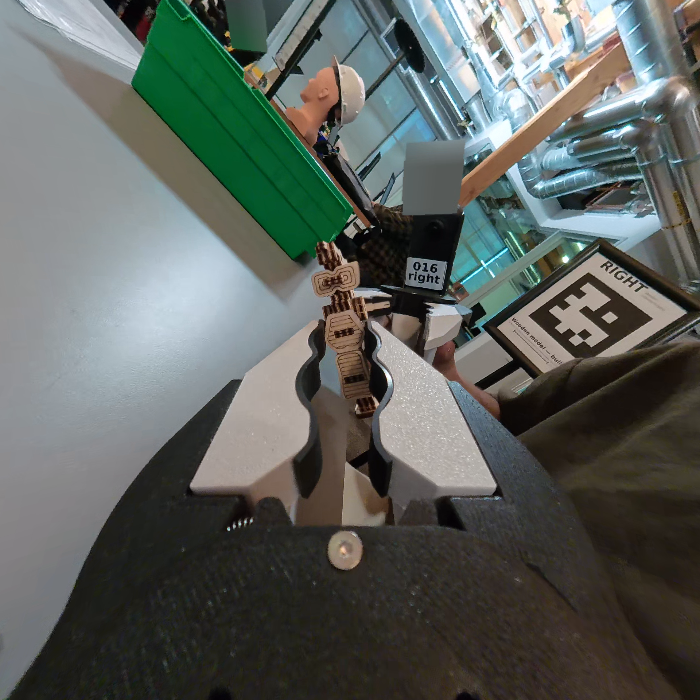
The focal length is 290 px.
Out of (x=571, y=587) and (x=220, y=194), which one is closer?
(x=571, y=587)

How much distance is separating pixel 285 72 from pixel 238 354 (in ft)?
4.072

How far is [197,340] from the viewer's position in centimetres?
17.8

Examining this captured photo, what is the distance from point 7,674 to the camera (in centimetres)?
6.7

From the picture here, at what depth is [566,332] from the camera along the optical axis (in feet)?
2.129

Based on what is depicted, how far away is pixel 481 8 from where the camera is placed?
3218 mm

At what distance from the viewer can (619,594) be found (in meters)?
0.185

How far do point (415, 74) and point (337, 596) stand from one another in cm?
642.4

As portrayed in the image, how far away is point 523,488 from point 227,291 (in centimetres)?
23.6

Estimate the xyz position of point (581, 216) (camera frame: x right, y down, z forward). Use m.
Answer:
(2.628, -1.518, 3.336)

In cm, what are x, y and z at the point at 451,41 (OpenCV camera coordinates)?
(130.9, -396.5, 377.3)

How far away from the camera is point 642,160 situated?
2045mm

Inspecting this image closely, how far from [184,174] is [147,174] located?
70mm

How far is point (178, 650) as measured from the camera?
4.0cm

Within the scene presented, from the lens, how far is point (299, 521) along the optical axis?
0.511 feet

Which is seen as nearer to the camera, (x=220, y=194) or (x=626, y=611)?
(x=626, y=611)

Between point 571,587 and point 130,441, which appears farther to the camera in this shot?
point 130,441

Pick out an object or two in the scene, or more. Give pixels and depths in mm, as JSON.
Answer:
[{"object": "wooden model", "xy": [346, 341], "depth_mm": 138}]
